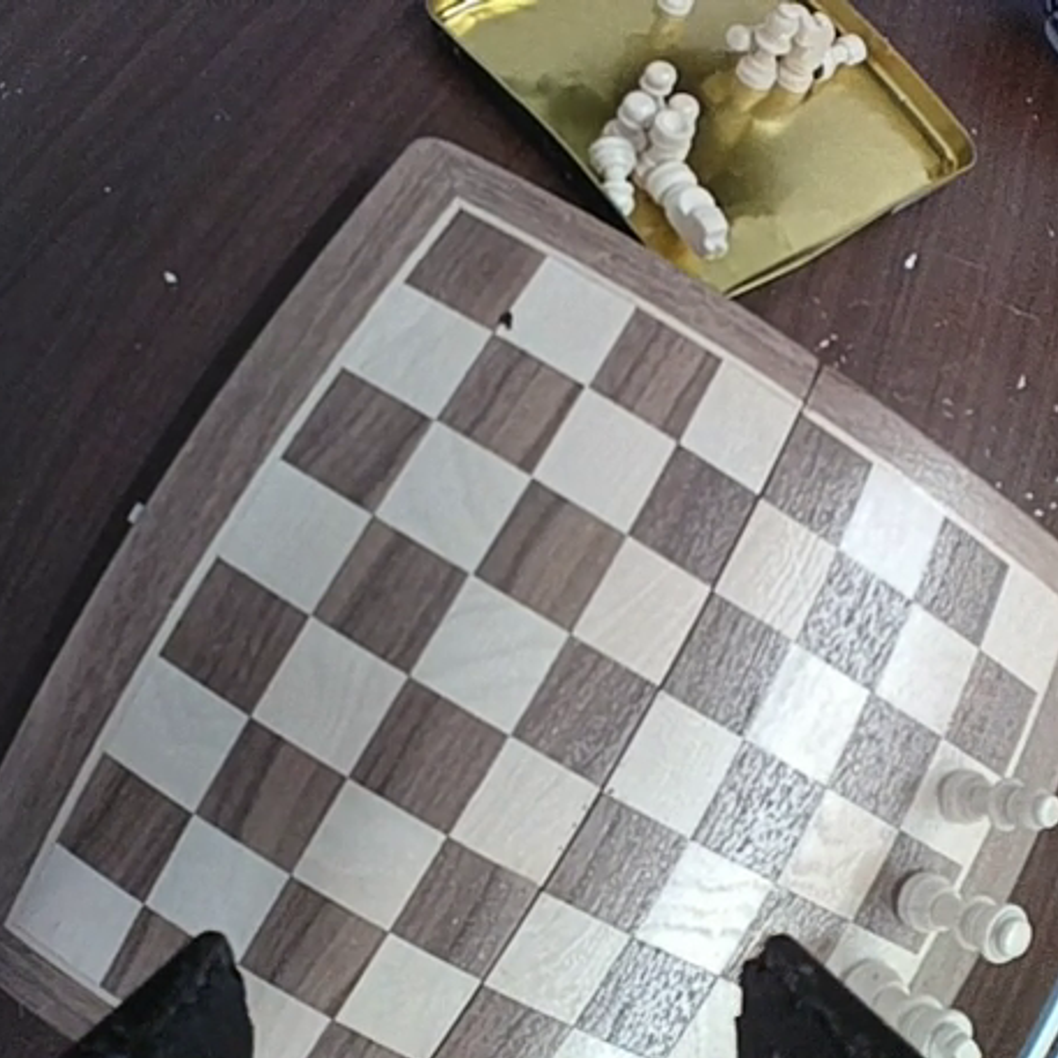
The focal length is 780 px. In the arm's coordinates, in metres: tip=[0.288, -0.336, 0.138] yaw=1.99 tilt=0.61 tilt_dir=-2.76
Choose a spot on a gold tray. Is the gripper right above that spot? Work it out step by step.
Gold tray: pixel (802, 174)
Spot straight below the gripper: (482, 856)
Error right in the picture ≈ 0.121 m
Error up in the picture ≈ 0.234 m
Picture right, in the arm's axes = (cos(yaw), sin(yaw)) = (cos(1.99), sin(1.99)) = (-0.407, 0.913)
Picture up, in the arm's axes = (-sin(yaw), cos(yaw)) = (-0.913, -0.407)
Move = error right · picture right + error up · picture up = 0.121 · (-0.407, 0.913) + 0.234 · (-0.913, -0.407) = (-0.263, 0.015) m
Target = tip + move = (0.288, -0.336) + (-0.263, 0.015) = (0.025, -0.321) m
Length of the move = √((-0.263)² + 0.015²) = 0.263 m
Lined up (within 0.02 m)? 0.263 ≥ 0.02, so no
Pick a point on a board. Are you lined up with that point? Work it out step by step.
Board: pixel (540, 654)
Spot straight below the gripper: (482, 856)
Error right in the picture ≈ 0.015 m
Error up in the picture ≈ 0.053 m
Picture right, in the arm's axes = (cos(yaw), sin(yaw)) = (cos(1.99), sin(1.99)) = (-0.407, 0.913)
Picture up, in the arm's axes = (-sin(yaw), cos(yaw)) = (-0.913, -0.407)
Move = error right · picture right + error up · picture up = 0.015 · (-0.407, 0.913) + 0.053 · (-0.913, -0.407) = (-0.054, -0.008) m
Target = tip + move = (0.288, -0.336) + (-0.054, -0.008) = (0.234, -0.344) m
Length of the move = √((-0.054)² + (-0.008)²) = 0.055 m
Lined up (within 0.02 m)? 0.055 ≥ 0.02, so no
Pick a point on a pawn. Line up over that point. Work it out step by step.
Pawn: pixel (1008, 804)
Spot straight below the gripper: (482, 856)
Error right in the picture ≈ 0.140 m
Error up in the picture ≈ 0.008 m
Picture right, in the arm's axes = (cos(yaw), sin(yaw)) = (cos(1.99), sin(1.99)) = (-0.407, 0.913)
Picture up, in the arm's axes = (-sin(yaw), cos(yaw)) = (-0.913, -0.407)
Move = error right · picture right + error up · picture up = 0.140 · (-0.407, 0.913) + 0.008 · (-0.913, -0.407) = (-0.064, 0.125) m
Target = tip + move = (0.288, -0.336) + (-0.064, 0.125) = (0.224, -0.211) m
Length of the move = √((-0.064)² + 0.125²) = 0.140 m
Already lined up (within 0.02 m)? 0.140 ≥ 0.02, so no
